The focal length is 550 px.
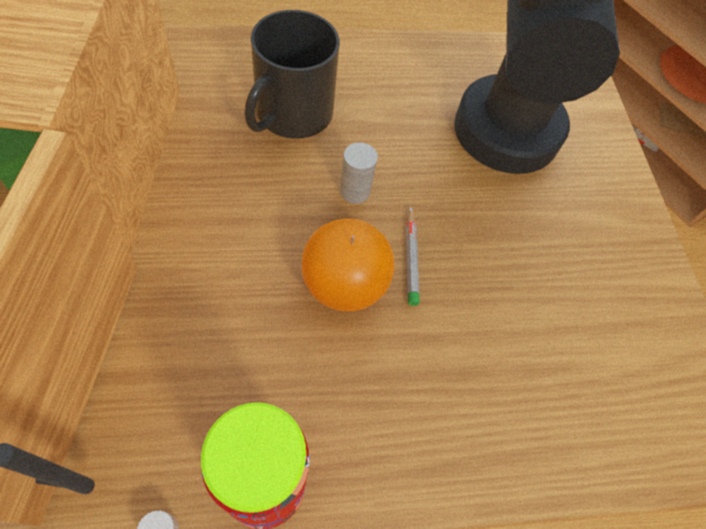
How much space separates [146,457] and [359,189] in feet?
0.97

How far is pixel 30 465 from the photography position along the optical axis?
29.4 cm

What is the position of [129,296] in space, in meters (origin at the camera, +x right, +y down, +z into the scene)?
(-0.197, 0.028, 0.486)

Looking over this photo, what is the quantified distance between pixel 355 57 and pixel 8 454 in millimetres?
540

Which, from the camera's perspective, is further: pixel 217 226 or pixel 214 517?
pixel 217 226

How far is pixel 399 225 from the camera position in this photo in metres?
0.55

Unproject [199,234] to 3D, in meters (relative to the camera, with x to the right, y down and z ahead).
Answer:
(-0.145, -0.028, 0.522)

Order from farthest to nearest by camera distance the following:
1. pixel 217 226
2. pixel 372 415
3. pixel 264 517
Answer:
pixel 217 226 → pixel 372 415 → pixel 264 517

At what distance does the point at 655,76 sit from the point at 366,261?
60.02 inches

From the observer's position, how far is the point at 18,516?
0.36 m

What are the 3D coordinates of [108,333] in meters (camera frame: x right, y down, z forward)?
(-0.202, 0.057, 0.458)

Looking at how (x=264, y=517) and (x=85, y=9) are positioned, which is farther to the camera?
(x=85, y=9)

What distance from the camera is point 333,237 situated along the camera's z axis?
0.45m

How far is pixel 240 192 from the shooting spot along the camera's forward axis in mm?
549

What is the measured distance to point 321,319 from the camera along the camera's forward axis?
0.49 m

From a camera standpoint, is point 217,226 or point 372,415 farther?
point 217,226

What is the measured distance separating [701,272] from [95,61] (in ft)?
5.67

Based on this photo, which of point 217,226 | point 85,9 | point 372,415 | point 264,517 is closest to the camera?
point 264,517

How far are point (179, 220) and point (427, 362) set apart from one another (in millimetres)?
267

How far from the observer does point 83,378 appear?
16.68 inches

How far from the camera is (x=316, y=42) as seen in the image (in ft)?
1.88

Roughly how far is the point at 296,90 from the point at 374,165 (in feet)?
0.35

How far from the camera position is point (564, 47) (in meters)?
0.46
